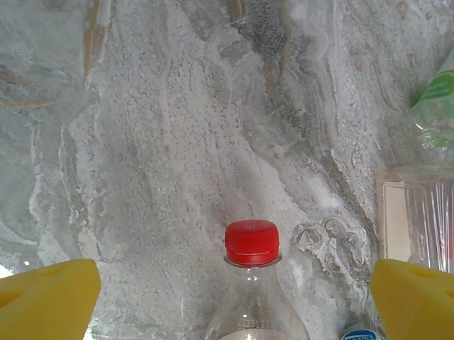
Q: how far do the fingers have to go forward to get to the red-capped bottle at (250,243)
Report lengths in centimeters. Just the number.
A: 4.6
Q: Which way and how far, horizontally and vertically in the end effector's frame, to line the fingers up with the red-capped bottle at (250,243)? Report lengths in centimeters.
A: right by 0.9, then down by 2.5
